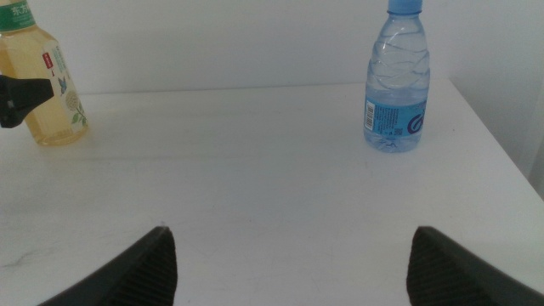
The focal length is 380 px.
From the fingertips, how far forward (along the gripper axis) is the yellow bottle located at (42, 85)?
around 32.5 centimetres

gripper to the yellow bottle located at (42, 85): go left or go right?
left

